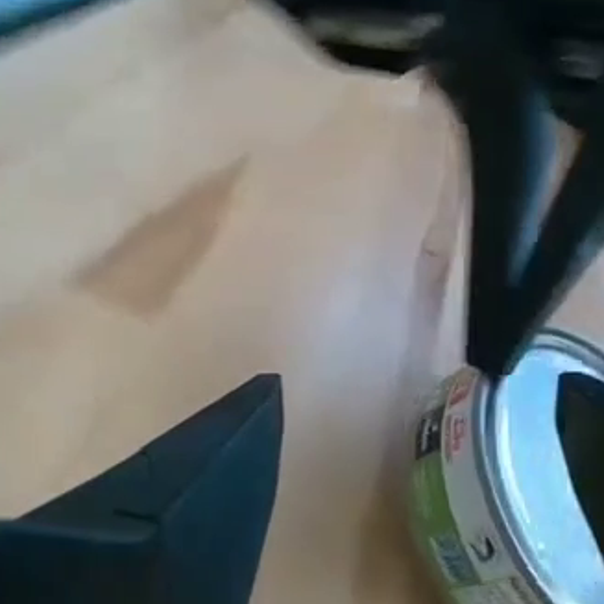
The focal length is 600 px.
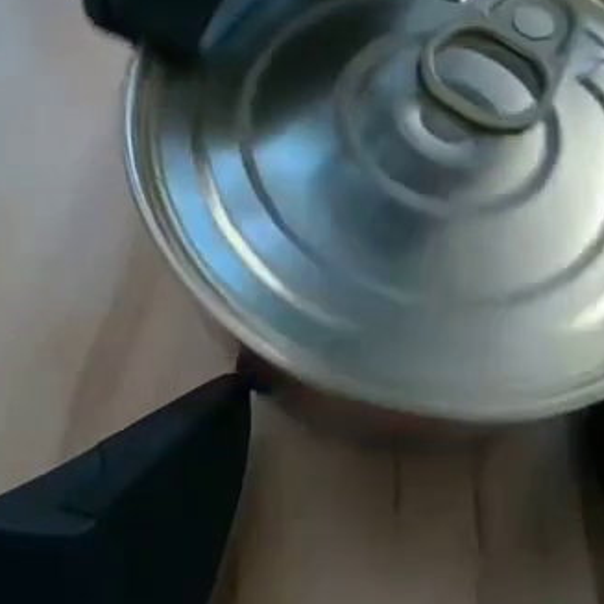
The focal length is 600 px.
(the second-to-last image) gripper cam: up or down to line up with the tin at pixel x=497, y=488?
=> down
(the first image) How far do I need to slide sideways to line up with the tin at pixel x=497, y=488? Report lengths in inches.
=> 0.7 in right
